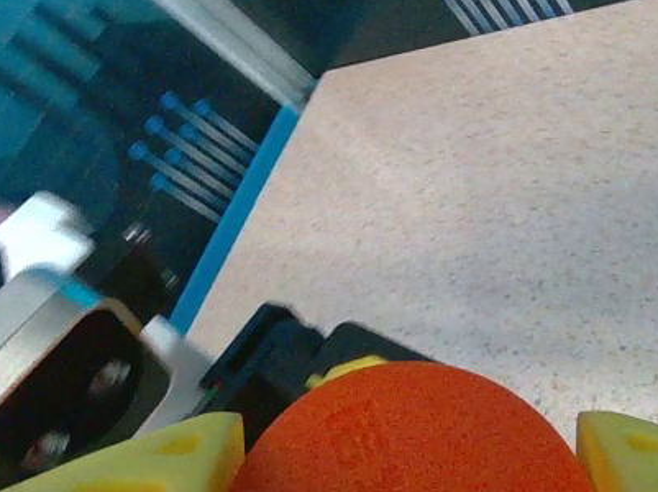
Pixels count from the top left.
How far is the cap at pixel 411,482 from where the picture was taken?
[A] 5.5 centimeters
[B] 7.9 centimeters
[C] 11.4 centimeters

[B] 7.9 centimeters

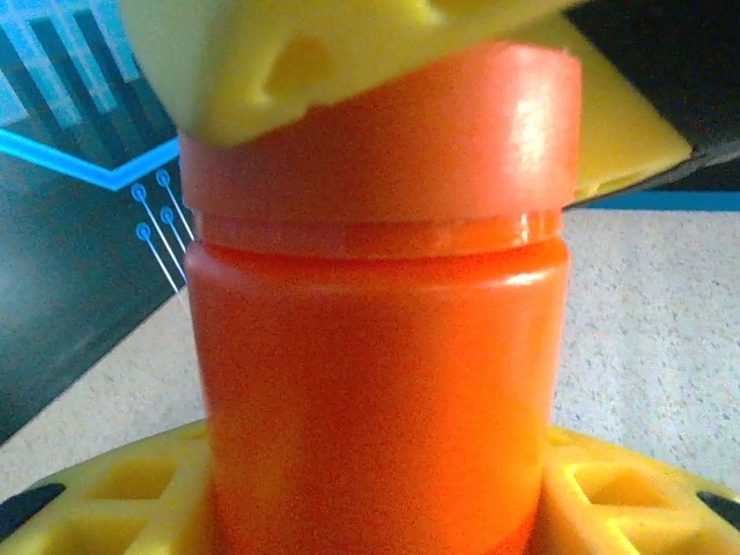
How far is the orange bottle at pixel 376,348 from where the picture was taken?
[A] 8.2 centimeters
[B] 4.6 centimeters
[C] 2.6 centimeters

[B] 4.6 centimeters

